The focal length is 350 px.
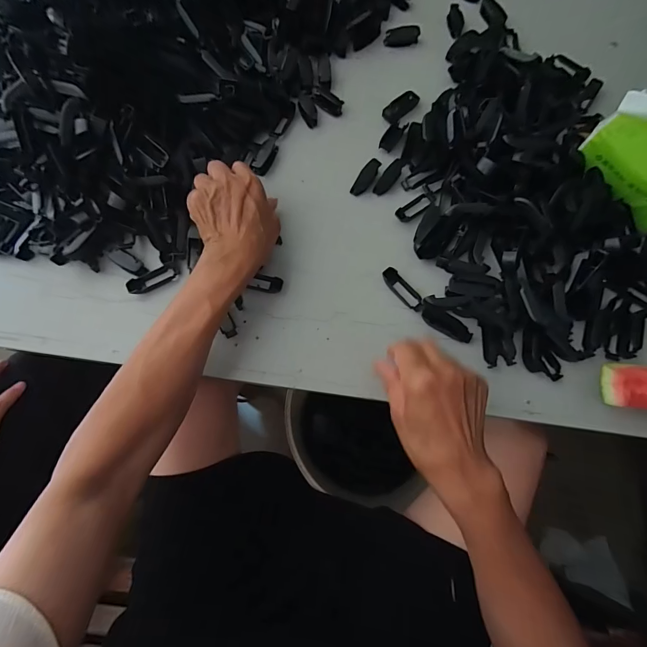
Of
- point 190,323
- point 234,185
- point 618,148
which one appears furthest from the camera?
point 618,148

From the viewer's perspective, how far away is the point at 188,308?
31.1 centimetres

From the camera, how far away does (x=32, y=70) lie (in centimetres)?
37.1

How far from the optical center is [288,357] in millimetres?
372

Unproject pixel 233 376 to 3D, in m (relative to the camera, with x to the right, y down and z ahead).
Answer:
(-0.093, 0.055, 0.369)

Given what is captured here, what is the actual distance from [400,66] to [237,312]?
411mm

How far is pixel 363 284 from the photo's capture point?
39.9 centimetres

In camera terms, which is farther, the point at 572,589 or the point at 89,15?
the point at 572,589

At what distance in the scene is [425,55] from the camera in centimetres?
50.0

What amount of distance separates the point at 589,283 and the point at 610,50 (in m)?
0.41

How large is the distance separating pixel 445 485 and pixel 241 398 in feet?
2.29

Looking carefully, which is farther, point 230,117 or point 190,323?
point 230,117

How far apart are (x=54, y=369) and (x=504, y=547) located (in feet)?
1.68

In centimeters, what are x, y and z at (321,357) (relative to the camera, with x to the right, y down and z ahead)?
(-0.2, 3.6, 37.4)

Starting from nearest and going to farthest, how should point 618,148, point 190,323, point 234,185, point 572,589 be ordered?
1. point 190,323
2. point 234,185
3. point 618,148
4. point 572,589

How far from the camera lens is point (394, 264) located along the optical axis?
1.311ft

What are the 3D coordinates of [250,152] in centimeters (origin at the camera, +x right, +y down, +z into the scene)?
(-9.2, -21.3, 44.4)

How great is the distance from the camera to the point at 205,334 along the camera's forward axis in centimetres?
31.7

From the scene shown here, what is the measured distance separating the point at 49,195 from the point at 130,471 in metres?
0.32

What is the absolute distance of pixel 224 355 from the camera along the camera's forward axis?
37.1 cm

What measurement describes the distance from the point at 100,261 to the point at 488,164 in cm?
44.5

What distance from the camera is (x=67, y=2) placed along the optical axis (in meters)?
0.35

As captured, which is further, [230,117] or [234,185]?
[230,117]
